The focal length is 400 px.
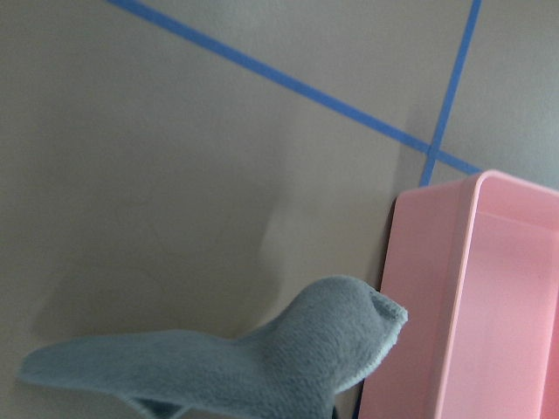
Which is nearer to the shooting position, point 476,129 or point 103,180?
point 103,180

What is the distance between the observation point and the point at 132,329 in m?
0.30

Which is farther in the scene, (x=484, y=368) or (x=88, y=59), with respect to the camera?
(x=484, y=368)

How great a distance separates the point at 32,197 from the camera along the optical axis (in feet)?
0.91

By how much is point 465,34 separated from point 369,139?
0.509ft

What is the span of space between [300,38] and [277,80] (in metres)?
0.04

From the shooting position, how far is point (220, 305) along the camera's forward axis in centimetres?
32.1

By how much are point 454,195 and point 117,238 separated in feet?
0.82

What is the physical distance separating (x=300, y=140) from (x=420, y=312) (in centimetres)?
16.6

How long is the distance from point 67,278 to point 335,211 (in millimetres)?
215

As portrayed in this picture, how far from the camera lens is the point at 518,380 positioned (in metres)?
0.42

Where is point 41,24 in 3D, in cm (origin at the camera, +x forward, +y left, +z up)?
(27.9, 16.6, 12.7)

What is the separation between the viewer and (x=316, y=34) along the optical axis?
34.6 centimetres

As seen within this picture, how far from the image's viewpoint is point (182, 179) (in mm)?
311

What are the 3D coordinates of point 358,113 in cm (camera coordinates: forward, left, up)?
(36.0, -6.9, 8.5)

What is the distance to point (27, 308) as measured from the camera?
0.28 meters

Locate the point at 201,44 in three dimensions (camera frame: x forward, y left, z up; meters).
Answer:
(0.315, 0.062, 0.127)

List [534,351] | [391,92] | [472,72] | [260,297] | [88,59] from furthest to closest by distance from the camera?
[534,351], [472,72], [391,92], [260,297], [88,59]

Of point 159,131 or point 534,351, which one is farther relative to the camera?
point 534,351

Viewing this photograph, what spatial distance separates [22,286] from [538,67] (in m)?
0.52

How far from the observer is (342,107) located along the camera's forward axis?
0.35 m

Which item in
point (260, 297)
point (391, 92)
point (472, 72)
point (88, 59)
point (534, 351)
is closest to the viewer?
point (88, 59)

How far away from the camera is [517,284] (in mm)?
419
